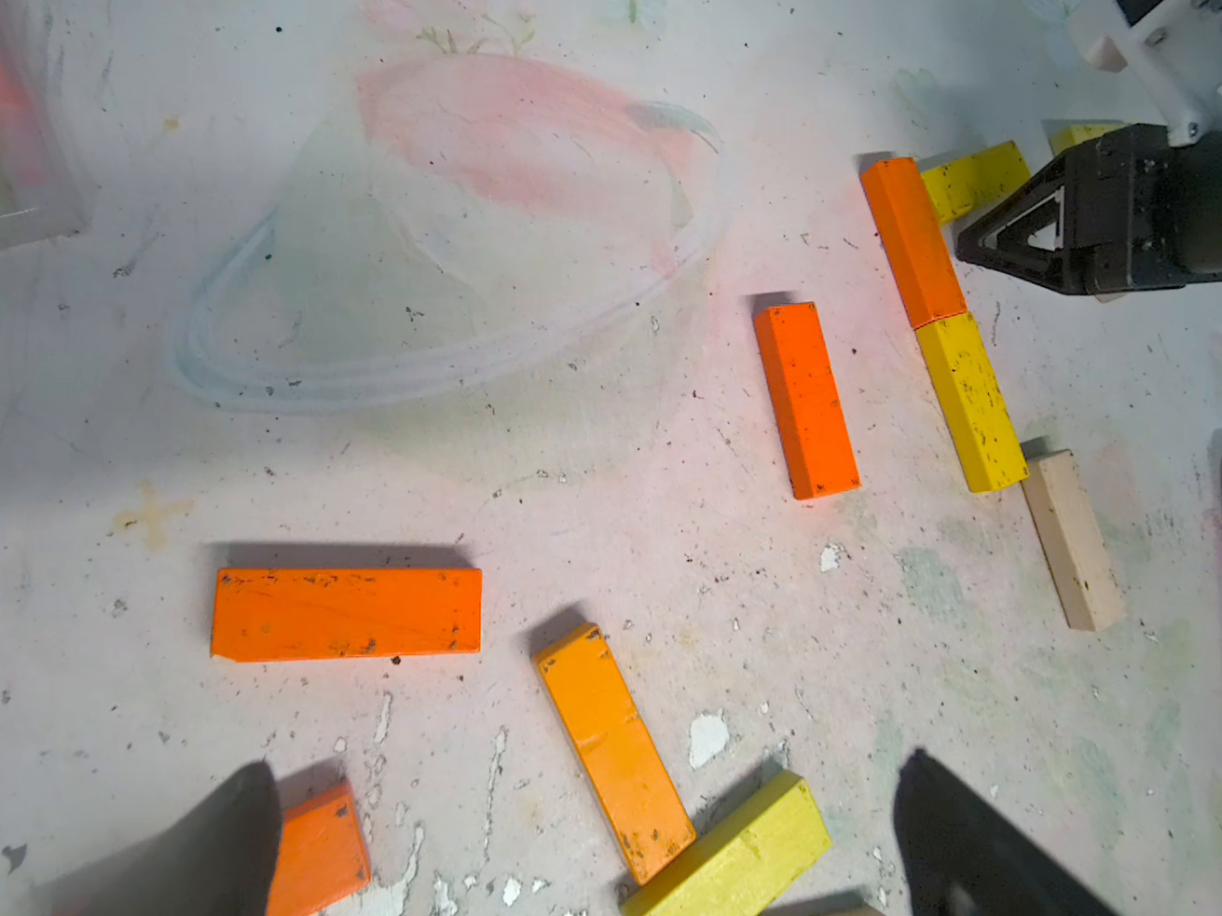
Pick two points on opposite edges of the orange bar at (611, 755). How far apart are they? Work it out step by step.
Actual size ≈ 2.7 cm
Endpoints: (585, 768), (651, 737)
Size in the image = √((651 - 585)² + (768 - 737)²) = 73 px
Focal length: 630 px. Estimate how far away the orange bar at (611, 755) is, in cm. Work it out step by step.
Depth = focal length · actual size / size in the image = 630 · 2.7 / 73 = 23.3 cm
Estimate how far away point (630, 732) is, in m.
0.24
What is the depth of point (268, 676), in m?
0.22
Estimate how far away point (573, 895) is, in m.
0.24
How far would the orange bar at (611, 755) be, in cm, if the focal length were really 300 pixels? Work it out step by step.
Depth = focal length · actual size / size in the image = 300 · 2.7 / 73 = 11.1 cm
